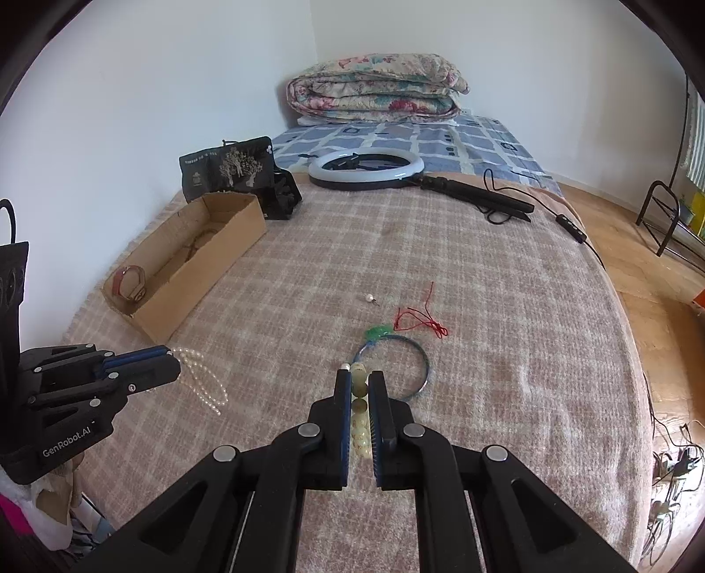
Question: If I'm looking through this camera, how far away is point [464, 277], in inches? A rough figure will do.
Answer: 12 in.

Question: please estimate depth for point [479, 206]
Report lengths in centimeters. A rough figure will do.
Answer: 42 cm.

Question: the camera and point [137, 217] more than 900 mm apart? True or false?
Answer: False.

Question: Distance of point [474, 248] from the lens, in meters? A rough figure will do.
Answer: 0.35 m.

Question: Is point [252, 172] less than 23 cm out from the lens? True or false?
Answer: False.

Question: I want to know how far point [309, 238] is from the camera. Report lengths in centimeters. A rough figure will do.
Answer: 39 cm.

